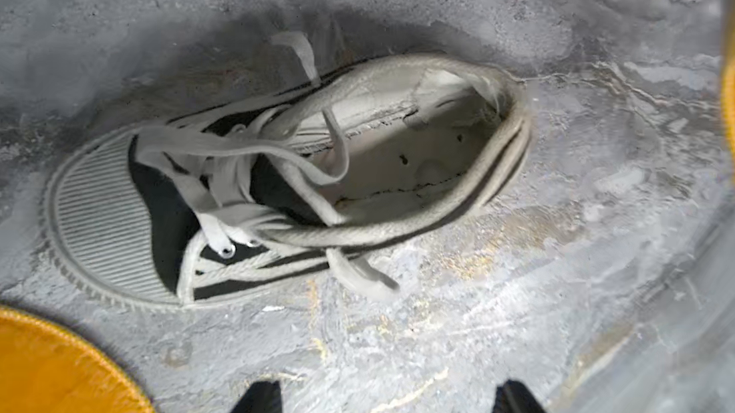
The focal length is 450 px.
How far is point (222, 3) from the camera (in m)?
0.250
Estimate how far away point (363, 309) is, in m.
0.261
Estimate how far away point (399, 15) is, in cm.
27.3
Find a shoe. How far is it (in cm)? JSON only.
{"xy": [196, 209], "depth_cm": 18.3}
